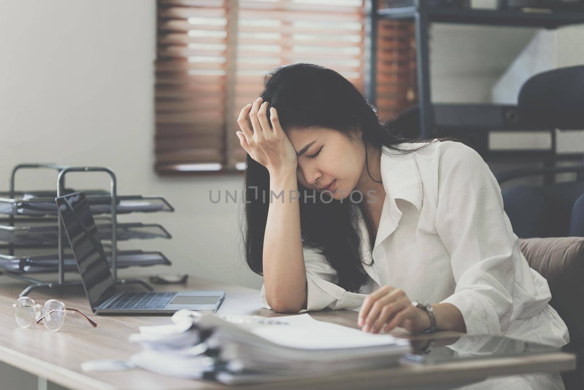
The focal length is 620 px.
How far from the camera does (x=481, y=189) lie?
1103mm

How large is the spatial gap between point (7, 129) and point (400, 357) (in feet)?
4.52

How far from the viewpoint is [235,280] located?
2.07m

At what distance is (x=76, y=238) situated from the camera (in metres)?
1.26

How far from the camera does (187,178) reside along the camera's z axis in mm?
2008

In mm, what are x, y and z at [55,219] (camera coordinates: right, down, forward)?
(-586, 60, 1550)

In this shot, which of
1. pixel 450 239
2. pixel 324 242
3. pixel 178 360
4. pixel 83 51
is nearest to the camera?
pixel 178 360

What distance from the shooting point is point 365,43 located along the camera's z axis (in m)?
2.32

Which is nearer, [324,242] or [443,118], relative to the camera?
[324,242]

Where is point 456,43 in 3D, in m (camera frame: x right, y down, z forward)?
(0.68, -0.63, 2.59)

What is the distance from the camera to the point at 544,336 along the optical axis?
3.94 feet

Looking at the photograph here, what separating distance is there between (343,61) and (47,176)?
1.12 m

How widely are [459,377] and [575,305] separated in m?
0.68

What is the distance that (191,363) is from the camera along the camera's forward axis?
710mm

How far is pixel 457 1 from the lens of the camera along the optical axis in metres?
2.26

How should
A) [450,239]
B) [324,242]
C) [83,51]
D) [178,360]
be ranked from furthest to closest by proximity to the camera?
[83,51] > [324,242] > [450,239] > [178,360]

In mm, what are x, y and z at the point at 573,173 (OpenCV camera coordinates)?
(1171, -90, 2600)

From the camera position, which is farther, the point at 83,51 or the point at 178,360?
the point at 83,51

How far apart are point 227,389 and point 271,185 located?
68 cm

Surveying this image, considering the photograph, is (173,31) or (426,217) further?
(173,31)

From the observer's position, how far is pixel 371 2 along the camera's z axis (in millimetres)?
2268

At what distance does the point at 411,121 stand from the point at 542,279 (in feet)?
3.64

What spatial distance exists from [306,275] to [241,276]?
0.83m
